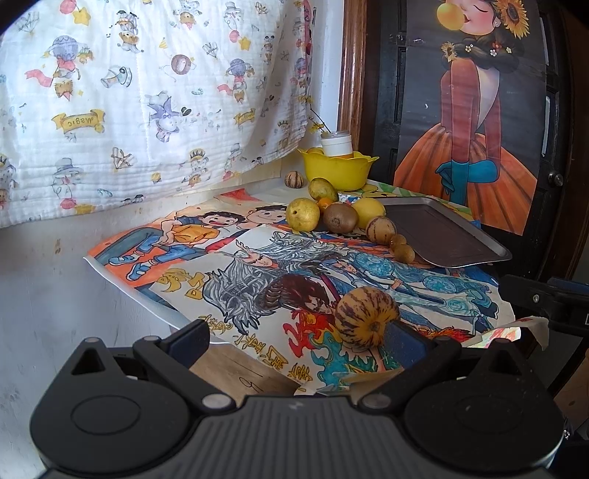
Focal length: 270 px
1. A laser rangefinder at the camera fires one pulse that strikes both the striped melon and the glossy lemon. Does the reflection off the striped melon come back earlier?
yes
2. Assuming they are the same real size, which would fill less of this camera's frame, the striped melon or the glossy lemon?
the glossy lemon
